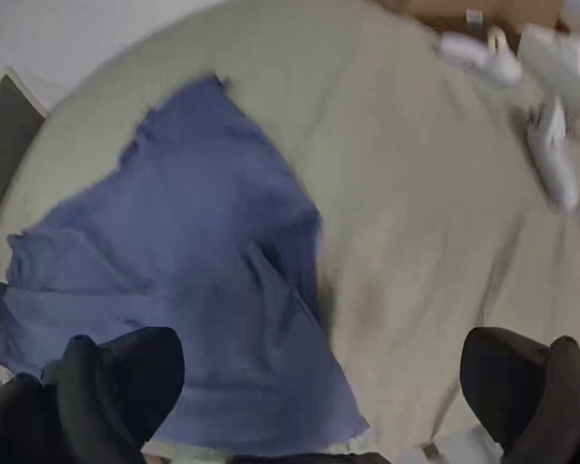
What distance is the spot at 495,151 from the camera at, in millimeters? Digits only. 209
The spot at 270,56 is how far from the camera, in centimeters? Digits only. 36.4
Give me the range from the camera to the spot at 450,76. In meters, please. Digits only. 0.265
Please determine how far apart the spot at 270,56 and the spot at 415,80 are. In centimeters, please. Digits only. 24.3
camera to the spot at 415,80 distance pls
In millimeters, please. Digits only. 272
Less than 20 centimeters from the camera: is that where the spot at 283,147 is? No.
